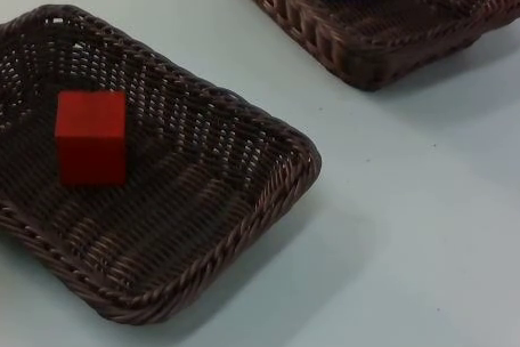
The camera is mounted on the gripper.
I'm about to grab the red cube. How wide is it? Roughly is fine. -> approximately 47mm
how long the red cube is? Roughly is fine. -> approximately 67mm
